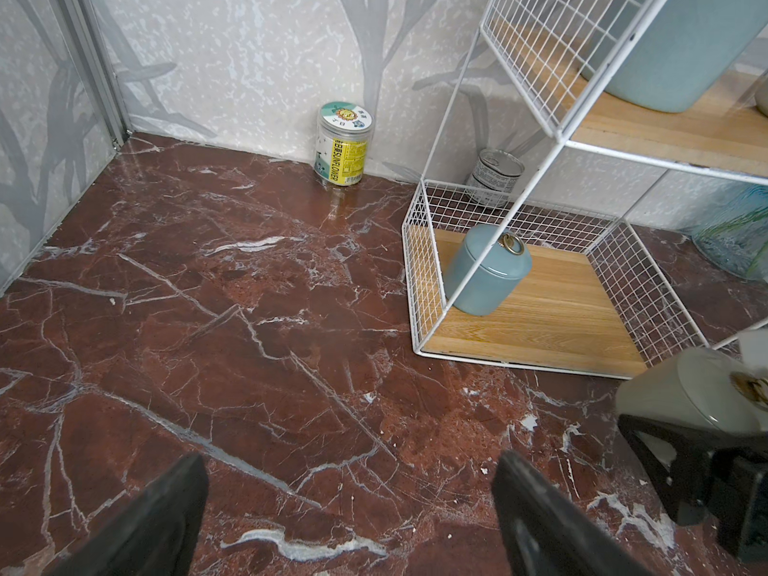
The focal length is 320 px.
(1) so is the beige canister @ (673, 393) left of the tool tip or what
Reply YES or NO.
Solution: NO.
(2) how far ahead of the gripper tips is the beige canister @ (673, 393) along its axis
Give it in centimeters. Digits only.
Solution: 12.9
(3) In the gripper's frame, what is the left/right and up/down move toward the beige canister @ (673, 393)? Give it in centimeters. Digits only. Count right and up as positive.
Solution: 25.6, -9.7
